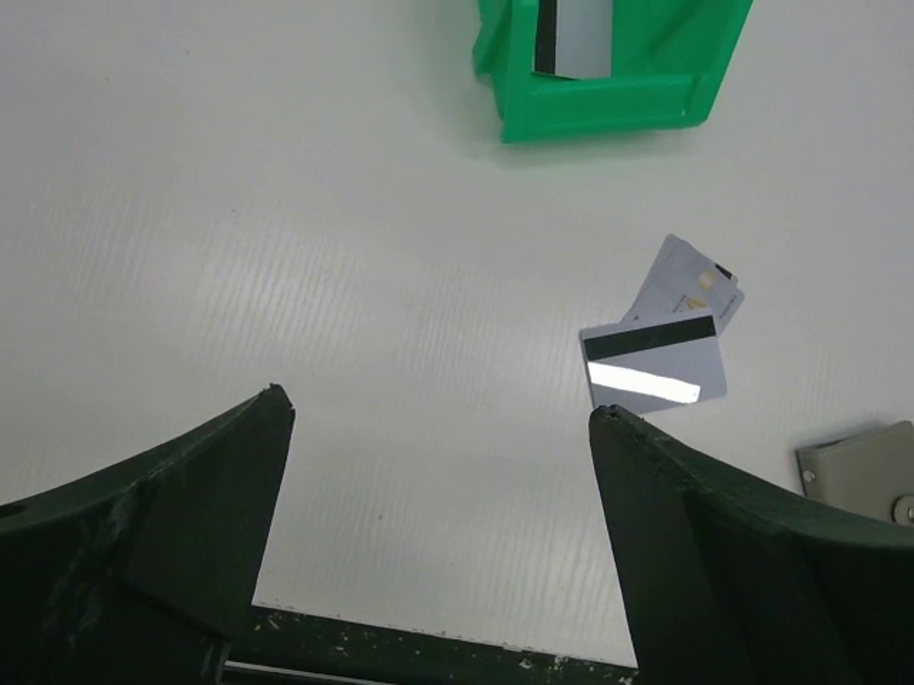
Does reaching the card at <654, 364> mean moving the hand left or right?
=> Right
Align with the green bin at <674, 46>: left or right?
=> Right
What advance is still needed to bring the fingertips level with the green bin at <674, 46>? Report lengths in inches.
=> 9.7 inches
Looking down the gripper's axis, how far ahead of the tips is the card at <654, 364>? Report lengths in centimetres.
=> 11.9 centimetres
